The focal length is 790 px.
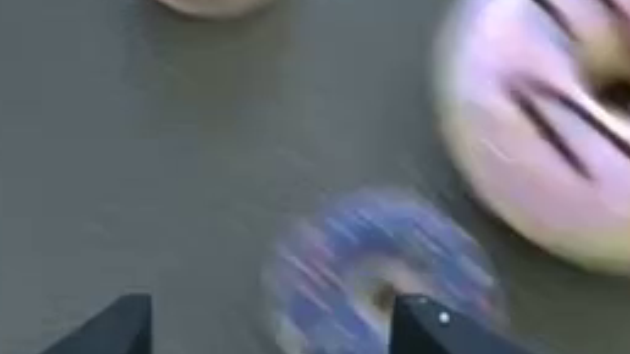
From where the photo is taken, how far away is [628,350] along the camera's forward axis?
0.619 ft

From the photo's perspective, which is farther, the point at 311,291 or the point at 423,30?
the point at 423,30

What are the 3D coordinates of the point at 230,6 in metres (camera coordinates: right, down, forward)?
(-0.024, -0.047, 0.217)

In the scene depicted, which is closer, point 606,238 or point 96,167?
point 606,238

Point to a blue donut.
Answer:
(377,291)

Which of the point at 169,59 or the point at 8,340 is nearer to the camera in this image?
the point at 8,340

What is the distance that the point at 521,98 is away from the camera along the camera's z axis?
0.181 metres

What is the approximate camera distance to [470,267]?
0.180 m

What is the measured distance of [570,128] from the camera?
7.02 inches

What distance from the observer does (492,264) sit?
19.7 centimetres

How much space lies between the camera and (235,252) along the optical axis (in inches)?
7.84

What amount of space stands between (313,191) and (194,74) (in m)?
0.048

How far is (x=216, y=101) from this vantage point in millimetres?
216

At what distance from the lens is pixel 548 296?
19.4 cm

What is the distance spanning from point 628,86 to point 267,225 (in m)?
0.090

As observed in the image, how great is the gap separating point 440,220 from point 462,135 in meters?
0.020

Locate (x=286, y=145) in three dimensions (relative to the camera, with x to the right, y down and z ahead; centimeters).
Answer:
(-0.8, -0.8, 21.0)

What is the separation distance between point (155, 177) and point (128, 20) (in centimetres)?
5.1
